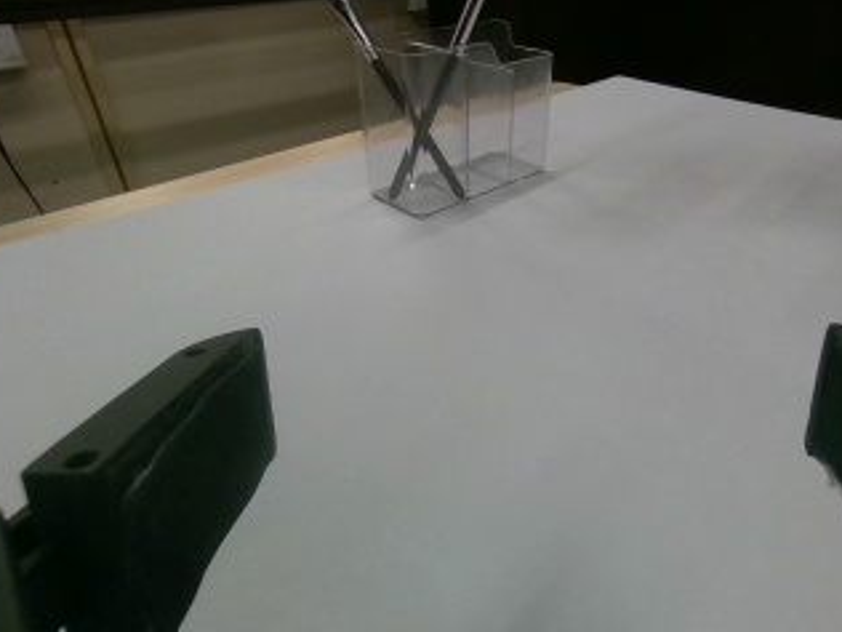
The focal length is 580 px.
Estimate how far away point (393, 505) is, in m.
0.195
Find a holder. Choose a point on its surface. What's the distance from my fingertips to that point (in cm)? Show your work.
Where the fingertips would meet: pixel (532, 351), depth ~ 11.4 cm
Holder: pixel (456, 132), depth ~ 36.3 cm
Ahead = object depth - fingertip depth = 36.3 - 11.4 = 24.9 cm
Right of the fingertips ~ -2.6 cm
Down from the fingertips ~ -12.1 cm
Total distance = sqrt(ahead**2 + right**2 + down**2) = sqrt(24.9**2 + (-2.6)**2 + (-12.1)**2) = 27.8 cm
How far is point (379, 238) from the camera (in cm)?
35.2
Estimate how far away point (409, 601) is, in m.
0.167
